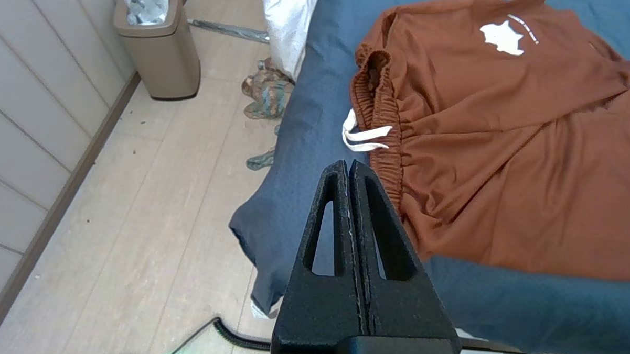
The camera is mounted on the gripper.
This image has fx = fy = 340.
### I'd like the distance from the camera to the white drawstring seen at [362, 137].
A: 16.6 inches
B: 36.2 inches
A: 16.6 inches

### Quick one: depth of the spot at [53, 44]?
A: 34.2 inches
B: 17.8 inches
A: 34.2 inches

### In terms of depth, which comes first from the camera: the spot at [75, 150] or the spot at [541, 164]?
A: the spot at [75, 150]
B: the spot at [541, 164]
B: the spot at [541, 164]

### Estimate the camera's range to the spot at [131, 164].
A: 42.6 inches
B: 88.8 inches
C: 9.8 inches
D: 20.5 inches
A: 42.6 inches

